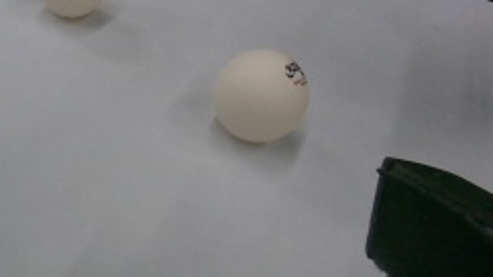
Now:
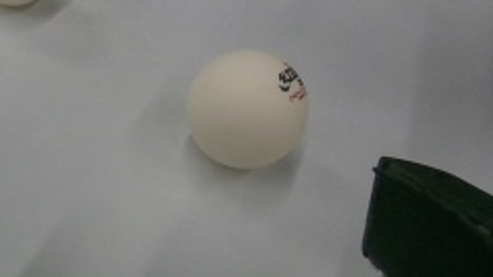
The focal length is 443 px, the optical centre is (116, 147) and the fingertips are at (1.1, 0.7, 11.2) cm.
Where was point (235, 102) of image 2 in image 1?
[251, 85]
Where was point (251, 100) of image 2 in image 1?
[264, 86]
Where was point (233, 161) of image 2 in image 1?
[249, 136]
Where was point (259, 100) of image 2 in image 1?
[270, 85]
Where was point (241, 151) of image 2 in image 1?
[255, 127]
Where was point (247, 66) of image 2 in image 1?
[262, 60]
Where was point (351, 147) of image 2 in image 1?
[346, 136]
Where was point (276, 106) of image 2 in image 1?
[283, 90]
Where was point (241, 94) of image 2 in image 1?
[256, 79]
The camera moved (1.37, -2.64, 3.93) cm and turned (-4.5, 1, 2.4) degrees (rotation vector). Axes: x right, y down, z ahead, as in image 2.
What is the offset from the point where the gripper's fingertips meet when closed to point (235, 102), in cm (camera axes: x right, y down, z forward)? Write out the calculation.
Match in image 1: (251, 85)
Lens distortion: small
Without the rotation = (251, 85) rotated by (4.5, -1, -2.4) degrees = (241, 44)
Shift in y = 44 - 102 = -58 px
Pixels from centre = 44 - 147 = -103 px
Depth = (focal length * move down - pixels from centre * move ahead) / shift = (443 * (-2.64) - (-103) * 3.93) / (-58) = (-1169.52 - (-404.79)) / (-58) = -764.73 / (-58) = 13.2 cm
Right of the camera = (x - centre x) * depth / focal length = (235 - 116) * 13.2 / 443 = 3.5 cm
Down from the camera = (y - centre y) * depth / focal length = (102 - 147) * 13.2 / 443 = -1.3 cm
Offset = (right, down, depth) - fingertips = (3.5, -1.3, 13.2) - (1.1, 0.7, 11.2) = (2.4, -2.0, 2.0) cm
Is that point where the fingertips would close? no
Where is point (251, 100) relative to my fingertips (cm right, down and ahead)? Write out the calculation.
Match in image 1: (264, 86)
Lens distortion: small
Without the rotation = (264, 86) rotated by (4.5, -1, -2.4) degrees = (254, 44)
Shift in y = 44 - 100 = -56 px
Pixels from centre = 44 - 147 = -103 px
Depth = (focal length * move down - pixels from centre * move ahead) / shift = (443 * (-2.64) - (-103) * 3.93) / (-56) = (-1169.52 - (-404.79)) / (-56) = -764.73 / (-56) = 13.7 cm
Right of the camera = (x - centre x) * depth / focal length = (251 - 116) * 13.7 / 443 = 4.2 cm
Down from the camera = (y - centre y) * depth / focal length = (100 - 147) * 13.7 / 443 = -1.5 cm
Offset = (right, down, depth) - fingertips = (4.2, -1.5, 13.7) - (1.1, 0.7, 11.2) = (3.1, -2.2, 2.5) cm
Is that point where the fingertips would close? no
